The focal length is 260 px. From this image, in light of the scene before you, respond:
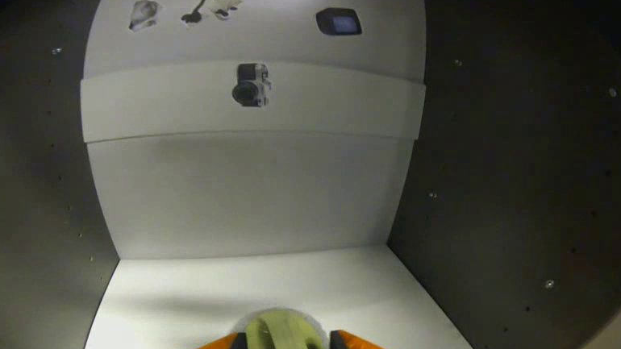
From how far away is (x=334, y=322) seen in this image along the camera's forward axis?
194 mm

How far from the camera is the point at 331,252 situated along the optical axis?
31.2 centimetres

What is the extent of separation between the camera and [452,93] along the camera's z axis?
22.3 cm

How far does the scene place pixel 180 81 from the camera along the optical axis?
0.203m

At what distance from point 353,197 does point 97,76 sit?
12.49 inches

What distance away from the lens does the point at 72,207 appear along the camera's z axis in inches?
5.99

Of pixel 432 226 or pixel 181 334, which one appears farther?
pixel 432 226

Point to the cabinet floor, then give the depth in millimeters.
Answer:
(177, 304), 185 millimeters

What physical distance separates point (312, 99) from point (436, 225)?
19.2 centimetres

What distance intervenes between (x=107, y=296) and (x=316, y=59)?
338 millimetres

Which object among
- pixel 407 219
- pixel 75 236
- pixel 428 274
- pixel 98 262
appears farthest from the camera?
pixel 407 219

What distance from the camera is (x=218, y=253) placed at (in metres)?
0.274

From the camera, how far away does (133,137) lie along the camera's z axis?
0.203 m

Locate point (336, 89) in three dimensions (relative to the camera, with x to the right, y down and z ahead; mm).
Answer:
(27, -97, 245)

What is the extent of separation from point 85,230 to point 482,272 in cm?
36.8

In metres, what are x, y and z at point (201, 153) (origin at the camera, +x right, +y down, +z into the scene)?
(-0.104, -0.025, 0.232)

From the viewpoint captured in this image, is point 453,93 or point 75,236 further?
point 453,93

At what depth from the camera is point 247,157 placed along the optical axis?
9.69 inches
